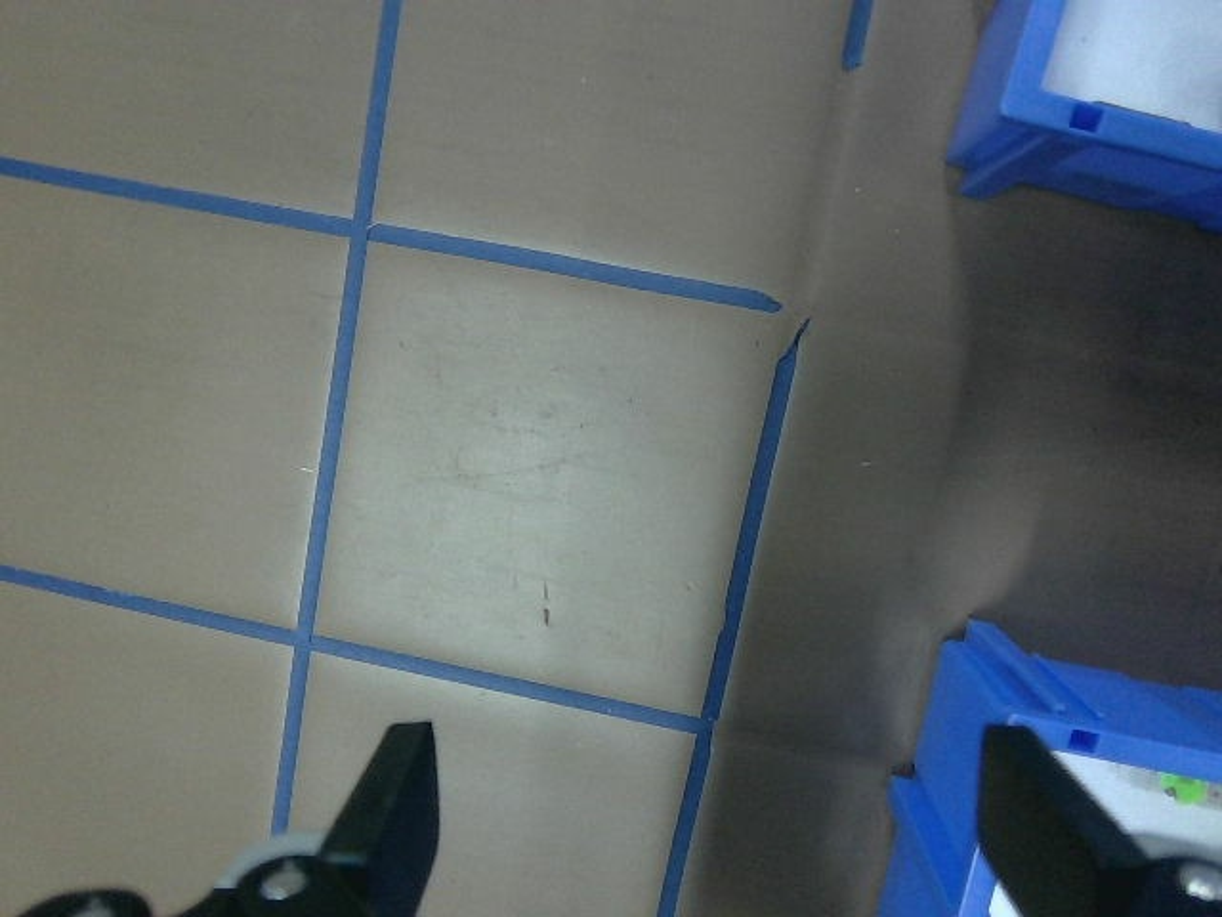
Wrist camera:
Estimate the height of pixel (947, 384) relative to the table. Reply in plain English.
Its height is 0.000 m.
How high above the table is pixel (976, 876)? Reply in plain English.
It's 0.103 m up.
